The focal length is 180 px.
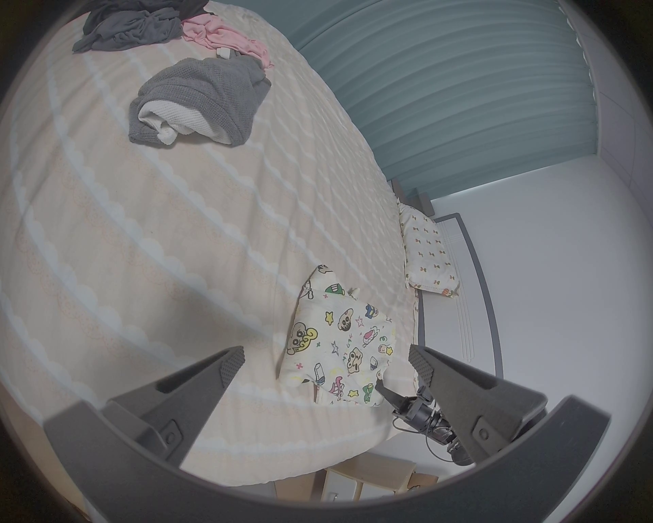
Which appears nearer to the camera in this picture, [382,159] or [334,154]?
[334,154]

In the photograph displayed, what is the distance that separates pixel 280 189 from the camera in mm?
289

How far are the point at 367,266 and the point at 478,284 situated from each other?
35.93 inches

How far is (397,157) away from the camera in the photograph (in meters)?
1.32

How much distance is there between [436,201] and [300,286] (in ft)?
5.76

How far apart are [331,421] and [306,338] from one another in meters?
0.20

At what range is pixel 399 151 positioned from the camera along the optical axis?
1.26 metres

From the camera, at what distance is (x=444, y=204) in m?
1.41

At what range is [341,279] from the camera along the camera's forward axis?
385mm

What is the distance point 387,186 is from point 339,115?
0.57 meters

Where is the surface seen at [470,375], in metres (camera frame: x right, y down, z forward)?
(0.054, 0.042, 0.046)

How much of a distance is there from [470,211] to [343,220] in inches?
55.85

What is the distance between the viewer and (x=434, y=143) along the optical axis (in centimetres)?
111.8

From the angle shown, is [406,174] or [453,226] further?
[406,174]

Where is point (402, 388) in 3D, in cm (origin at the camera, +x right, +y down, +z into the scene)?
(30.2, 49.3, 56.6)

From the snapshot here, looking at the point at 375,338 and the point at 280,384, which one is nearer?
the point at 280,384

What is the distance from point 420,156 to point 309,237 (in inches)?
59.61

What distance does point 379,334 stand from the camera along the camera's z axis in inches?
15.16

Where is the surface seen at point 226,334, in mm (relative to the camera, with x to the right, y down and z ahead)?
(-108, 79, 170)

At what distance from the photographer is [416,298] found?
3.323 ft

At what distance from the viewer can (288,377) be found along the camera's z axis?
0.20 meters

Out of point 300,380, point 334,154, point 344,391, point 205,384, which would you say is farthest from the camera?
point 334,154

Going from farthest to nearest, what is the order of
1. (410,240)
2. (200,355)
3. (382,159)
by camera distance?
(382,159) > (410,240) > (200,355)
